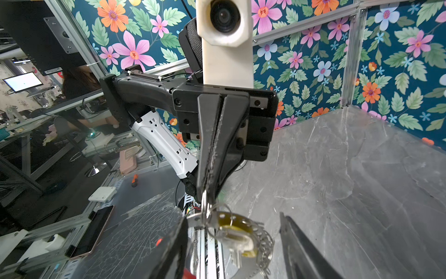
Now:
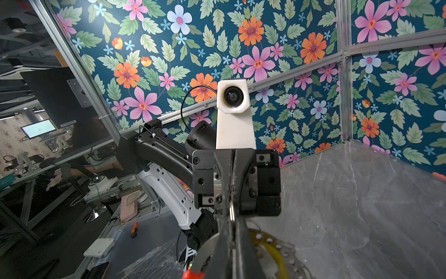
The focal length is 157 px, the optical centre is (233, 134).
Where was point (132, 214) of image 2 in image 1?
[132, 167]
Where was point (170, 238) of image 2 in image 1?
[169, 188]
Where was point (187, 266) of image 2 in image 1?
[186, 210]
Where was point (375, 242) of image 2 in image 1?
[357, 194]
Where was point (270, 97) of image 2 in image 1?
[272, 53]
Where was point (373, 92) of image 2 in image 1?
[383, 53]
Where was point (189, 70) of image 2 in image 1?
[184, 14]
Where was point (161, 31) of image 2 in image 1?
out of view
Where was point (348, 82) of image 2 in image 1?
[358, 42]
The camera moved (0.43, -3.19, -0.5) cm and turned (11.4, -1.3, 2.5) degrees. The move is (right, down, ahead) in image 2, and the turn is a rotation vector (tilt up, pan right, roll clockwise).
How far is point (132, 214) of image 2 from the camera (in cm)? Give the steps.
Same point in image 1: (132, 167)
Lens distortion: small, but non-square pixels can throw off triangulation
Depth ≈ 76.7 cm
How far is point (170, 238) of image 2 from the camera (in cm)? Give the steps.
Same point in image 1: (169, 188)
Lens distortion: small, but non-square pixels can throw off triangulation
Depth ≈ 59.6 cm
